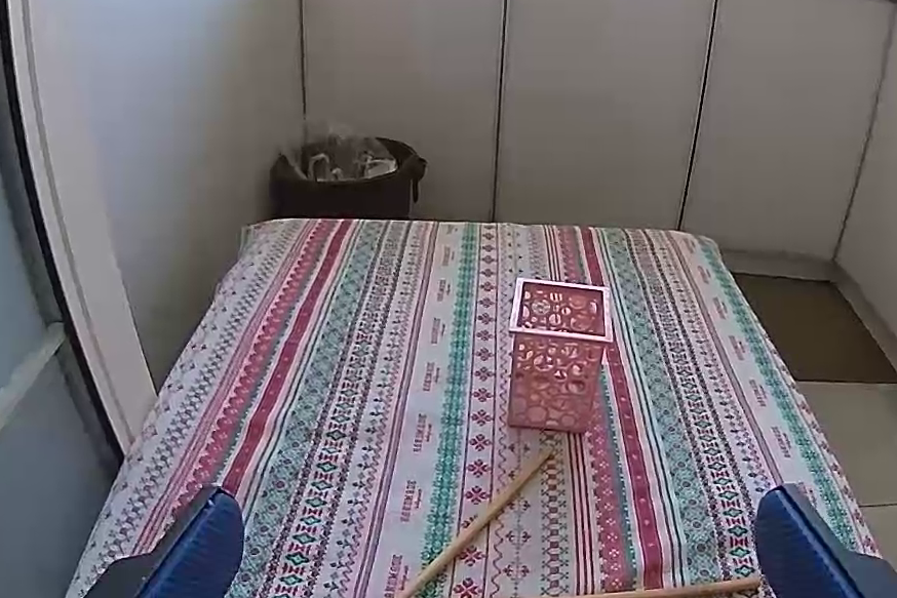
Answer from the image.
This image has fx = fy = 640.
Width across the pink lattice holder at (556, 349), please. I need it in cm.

That'd be about 6.7 cm.

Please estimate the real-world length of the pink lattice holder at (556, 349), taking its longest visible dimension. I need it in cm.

It measures roughly 12.1 cm.

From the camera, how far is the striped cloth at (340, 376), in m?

The depth is 0.557 m.

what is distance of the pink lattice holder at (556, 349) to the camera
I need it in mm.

Roughly 471 mm from the viewpoint.

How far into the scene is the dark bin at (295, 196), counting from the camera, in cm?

103.8 cm.

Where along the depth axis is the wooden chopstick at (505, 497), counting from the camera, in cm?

45.4 cm or so.

